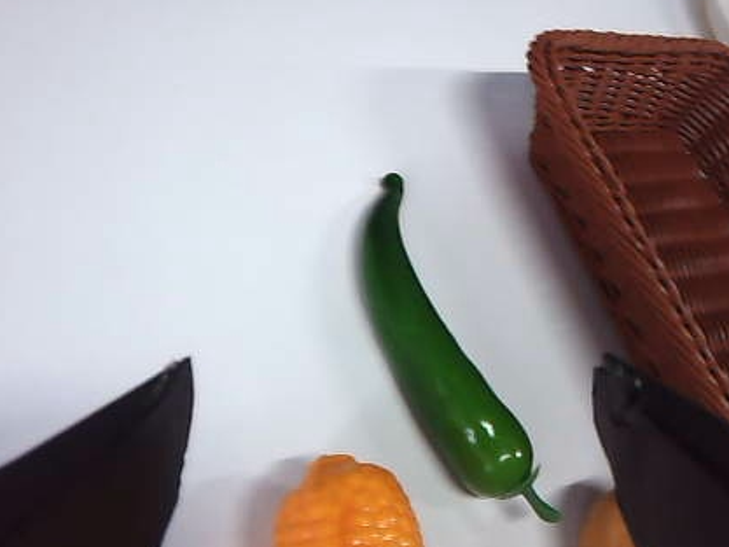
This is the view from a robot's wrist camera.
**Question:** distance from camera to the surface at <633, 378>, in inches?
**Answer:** ~4.7 inches

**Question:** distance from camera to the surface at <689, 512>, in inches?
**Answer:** ~3.9 inches

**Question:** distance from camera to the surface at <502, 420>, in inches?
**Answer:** ~12.5 inches

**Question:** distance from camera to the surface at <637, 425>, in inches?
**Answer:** ~4.4 inches

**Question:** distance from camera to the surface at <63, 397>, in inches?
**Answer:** ~11.5 inches

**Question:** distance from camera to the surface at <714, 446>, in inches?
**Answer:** ~3.8 inches

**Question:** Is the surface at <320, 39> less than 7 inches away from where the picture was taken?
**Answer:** No

